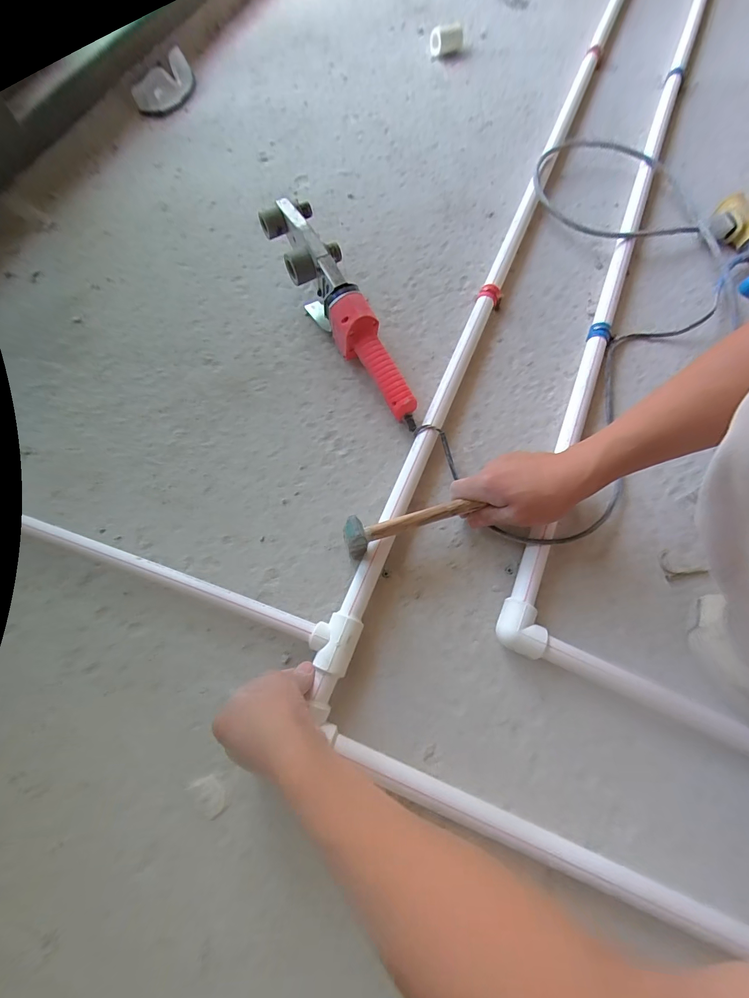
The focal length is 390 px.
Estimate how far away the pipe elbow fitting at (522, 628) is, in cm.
42.1
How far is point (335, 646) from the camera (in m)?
0.394
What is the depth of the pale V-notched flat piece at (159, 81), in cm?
72.0
